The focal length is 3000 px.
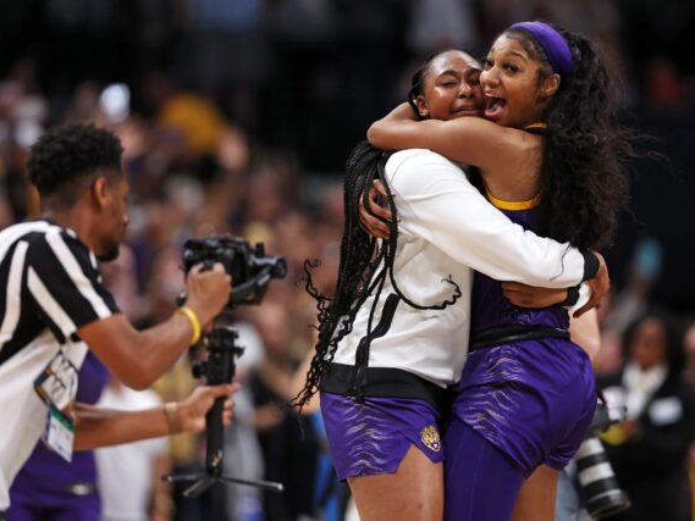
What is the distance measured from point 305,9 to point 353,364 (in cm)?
1807

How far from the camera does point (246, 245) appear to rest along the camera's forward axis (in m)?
10.9

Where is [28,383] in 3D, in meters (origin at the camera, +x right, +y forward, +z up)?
(-1.08, 10.13, -0.42)

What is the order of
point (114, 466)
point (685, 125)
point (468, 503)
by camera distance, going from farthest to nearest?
point (685, 125) → point (114, 466) → point (468, 503)

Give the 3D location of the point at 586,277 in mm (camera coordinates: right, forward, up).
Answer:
(721, 9032, -52)

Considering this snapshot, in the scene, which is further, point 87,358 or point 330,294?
point 330,294

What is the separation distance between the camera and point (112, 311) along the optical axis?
33.4ft

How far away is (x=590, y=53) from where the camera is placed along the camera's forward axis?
30.3 ft

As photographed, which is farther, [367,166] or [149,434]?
[149,434]

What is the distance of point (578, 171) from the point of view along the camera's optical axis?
8.88 m

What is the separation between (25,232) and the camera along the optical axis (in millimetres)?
10218

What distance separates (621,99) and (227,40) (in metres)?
15.8

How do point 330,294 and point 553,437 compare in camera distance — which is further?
point 330,294

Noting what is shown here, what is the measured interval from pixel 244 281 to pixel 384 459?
2345 millimetres

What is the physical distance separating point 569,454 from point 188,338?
178 centimetres

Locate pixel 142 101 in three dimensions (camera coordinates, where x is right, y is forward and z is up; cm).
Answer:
(-177, 2580, 137)

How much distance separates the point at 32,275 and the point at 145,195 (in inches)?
483

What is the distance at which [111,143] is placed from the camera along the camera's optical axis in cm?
1096

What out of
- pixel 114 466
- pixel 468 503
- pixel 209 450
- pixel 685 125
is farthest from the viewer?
pixel 685 125

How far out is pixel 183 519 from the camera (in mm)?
18078

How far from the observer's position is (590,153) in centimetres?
894

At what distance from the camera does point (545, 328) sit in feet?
29.4

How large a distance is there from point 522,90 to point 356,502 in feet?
4.30
